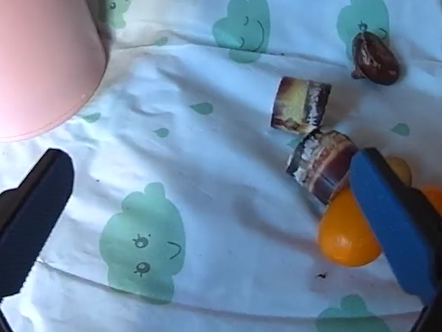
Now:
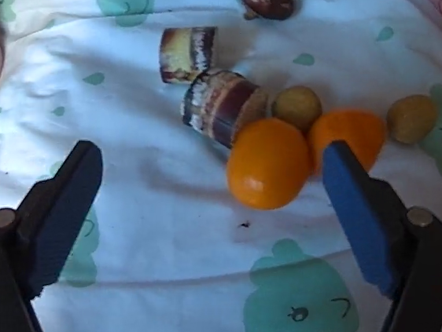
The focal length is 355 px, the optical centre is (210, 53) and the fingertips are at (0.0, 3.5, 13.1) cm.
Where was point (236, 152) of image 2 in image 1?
[332, 209]
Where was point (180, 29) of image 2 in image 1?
[298, 80]
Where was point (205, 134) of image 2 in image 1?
[304, 186]
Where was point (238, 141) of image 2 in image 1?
[335, 199]
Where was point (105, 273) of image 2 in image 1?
[182, 296]
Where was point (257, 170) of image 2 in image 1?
[351, 230]
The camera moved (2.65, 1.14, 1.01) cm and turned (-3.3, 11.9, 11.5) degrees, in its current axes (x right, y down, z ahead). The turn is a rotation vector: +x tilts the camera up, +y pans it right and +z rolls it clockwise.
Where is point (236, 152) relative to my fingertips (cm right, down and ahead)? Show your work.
Same point in image 1: (332, 209)
Lens distortion: too large to triangulate
Depth ≈ 14.3 cm
Right of the camera = (x − centre x) × depth / focal length = (236 − 210) × 14.3 / 355 = 1.0 cm
Down from the camera = (y − centre y) × depth / focal length = (152 − 53) × 14.3 / 355 = 4.0 cm
Offset = (right, down, depth) − fingertips = (1.0, 4.0, 14.3) − (0.0, 3.5, 13.1) = (1.0, 0.5, 1.2) cm
Between the fingers? maybe
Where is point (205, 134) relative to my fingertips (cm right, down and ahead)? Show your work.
Same point in image 1: (304, 186)
Lens distortion: too large to triangulate
Depth ≈ 16.9 cm
Right of the camera = (x − centre x) × depth / focal length = (205 − 210) × 16.9 / 355 = -0.2 cm
Down from the camera = (y − centre y) × depth / focal length = (134 − 53) × 16.9 / 355 = 3.9 cm
Offset = (right, down, depth) − fingertips = (-0.2, 3.9, 16.9) − (0.0, 3.5, 13.1) = (-0.2, 0.4, 3.8) cm
Between the fingers? no
